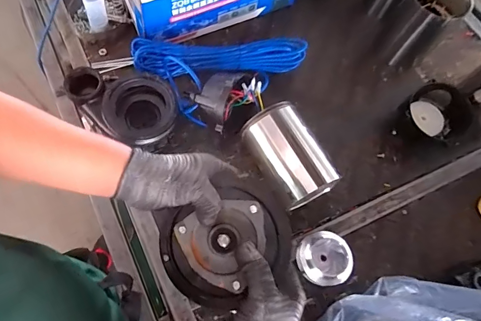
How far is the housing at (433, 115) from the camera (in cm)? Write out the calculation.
Edges: (396, 114), (473, 114)
Actual size ≈ 16.4 cm
Size in pixels = 473 − 396 = 77 px
Focal length ≈ 360 px
Distance from the camera = focal length × actual size ÷ size in pixels = 360 × 16.4 ÷ 77 = 76.7 cm
